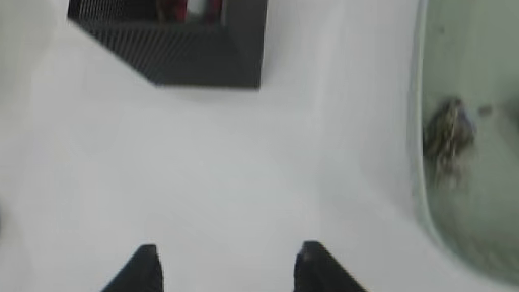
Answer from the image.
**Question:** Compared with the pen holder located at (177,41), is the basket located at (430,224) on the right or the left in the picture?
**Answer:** right

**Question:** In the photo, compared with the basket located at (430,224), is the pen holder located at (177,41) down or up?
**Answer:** up

